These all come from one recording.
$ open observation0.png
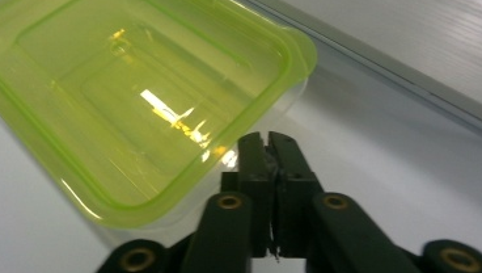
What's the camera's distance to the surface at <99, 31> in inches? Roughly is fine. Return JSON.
{"result_in": 8}
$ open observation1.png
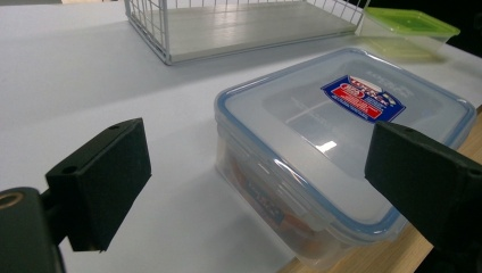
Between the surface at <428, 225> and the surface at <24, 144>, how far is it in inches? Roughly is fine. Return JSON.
{"result_in": 10}
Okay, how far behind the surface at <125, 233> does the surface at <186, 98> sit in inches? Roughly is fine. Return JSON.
{"result_in": 4}
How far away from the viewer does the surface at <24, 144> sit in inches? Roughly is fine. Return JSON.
{"result_in": 8}
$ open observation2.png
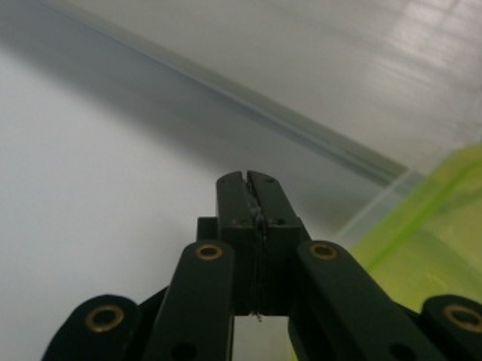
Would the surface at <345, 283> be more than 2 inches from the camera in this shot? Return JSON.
{"result": true}
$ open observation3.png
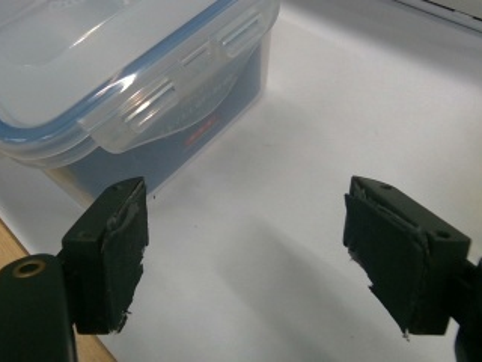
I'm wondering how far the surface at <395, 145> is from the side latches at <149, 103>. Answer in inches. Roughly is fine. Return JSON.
{"result_in": 5}
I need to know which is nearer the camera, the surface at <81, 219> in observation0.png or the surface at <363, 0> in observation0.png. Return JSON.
{"result": "surface at <81, 219> in observation0.png"}
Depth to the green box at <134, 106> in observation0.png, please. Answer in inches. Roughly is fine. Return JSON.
{"result_in": 7}
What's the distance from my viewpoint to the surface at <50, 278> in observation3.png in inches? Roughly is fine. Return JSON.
{"result_in": 2}
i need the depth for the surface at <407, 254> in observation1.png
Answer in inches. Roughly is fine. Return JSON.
{"result_in": 7}
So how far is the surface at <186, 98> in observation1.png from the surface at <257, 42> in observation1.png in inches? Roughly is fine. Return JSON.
{"result_in": 6}
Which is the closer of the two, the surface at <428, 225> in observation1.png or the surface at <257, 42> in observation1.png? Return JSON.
{"result": "surface at <428, 225> in observation1.png"}
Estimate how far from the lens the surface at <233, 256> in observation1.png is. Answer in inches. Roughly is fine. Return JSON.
{"result_in": 6}
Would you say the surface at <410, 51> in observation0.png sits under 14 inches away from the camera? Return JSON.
{"result": true}
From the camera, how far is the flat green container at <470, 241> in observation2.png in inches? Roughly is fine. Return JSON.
{"result_in": 6}
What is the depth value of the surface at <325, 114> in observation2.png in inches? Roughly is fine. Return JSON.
{"result_in": 6}
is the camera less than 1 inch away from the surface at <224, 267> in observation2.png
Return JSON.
{"result": false}
